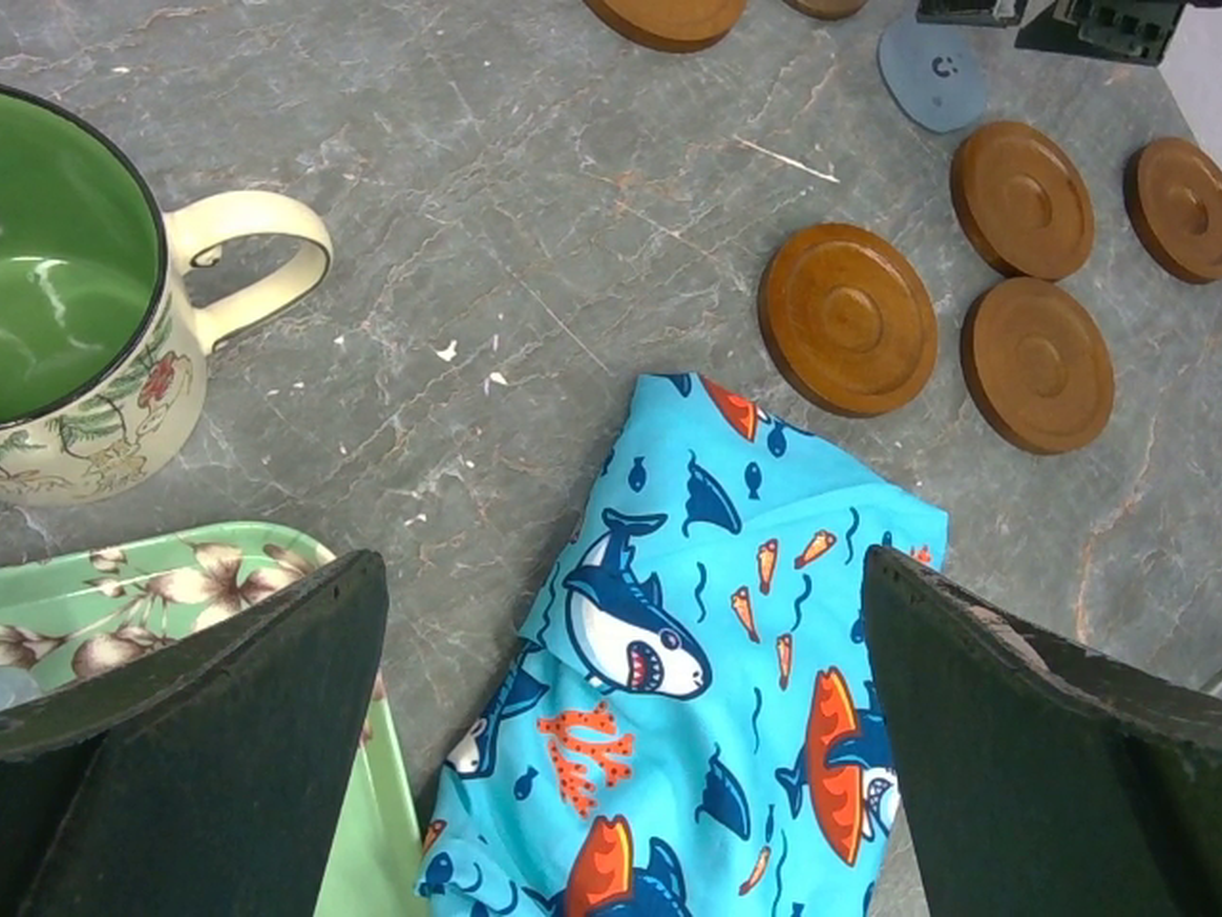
Vertical direction of the glossy green-lined floral ceramic mug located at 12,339 from the blue-grey coaster located at 934,77 in the frame: down
Sliding the brown coaster located at 844,300 over to the blue-grey coaster located at 934,77 would move it in the image in this vertical direction: up.
Horizontal move in the image needed to bring the glossy green-lined floral ceramic mug to the blue-grey coaster located at 934,77: right.
direction to move the glossy green-lined floral ceramic mug to reach the brown coaster located at 844,300, left or right: right
